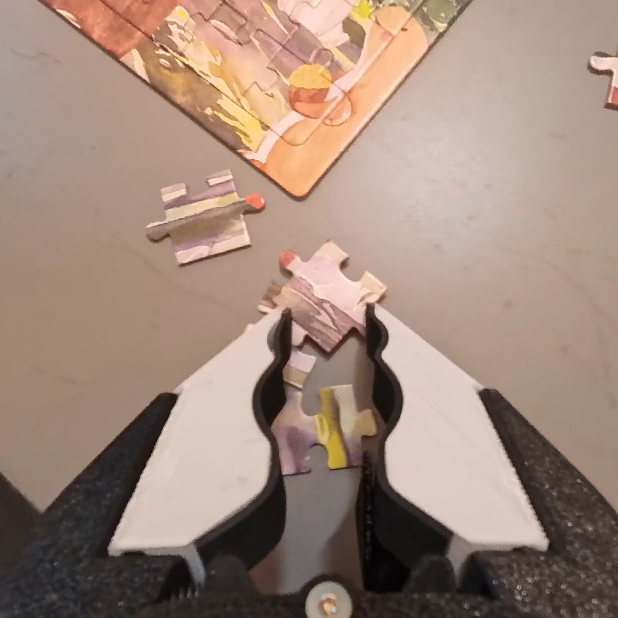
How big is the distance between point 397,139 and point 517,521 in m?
0.151

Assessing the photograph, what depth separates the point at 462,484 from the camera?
0.220 feet

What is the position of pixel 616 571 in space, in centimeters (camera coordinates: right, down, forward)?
(4.5, 3.9, 5.2)

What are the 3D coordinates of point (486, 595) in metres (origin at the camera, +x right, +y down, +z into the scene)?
(0.026, 0.043, 0.053)

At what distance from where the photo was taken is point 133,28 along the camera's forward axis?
19.7 centimetres

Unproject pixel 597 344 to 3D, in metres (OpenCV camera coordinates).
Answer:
(0.110, 0.014, 0.144)

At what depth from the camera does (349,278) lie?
162 millimetres

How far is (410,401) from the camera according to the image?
0.286 feet

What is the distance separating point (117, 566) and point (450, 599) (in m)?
0.048

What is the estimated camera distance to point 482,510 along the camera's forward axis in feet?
0.204

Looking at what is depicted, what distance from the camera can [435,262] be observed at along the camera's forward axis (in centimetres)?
15.9

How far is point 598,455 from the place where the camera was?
135 mm

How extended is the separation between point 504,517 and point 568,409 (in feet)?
0.337

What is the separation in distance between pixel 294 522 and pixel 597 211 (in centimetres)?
16.7

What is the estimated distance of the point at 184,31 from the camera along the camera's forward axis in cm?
19.3

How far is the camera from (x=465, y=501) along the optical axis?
0.064 meters

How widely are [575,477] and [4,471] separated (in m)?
0.200
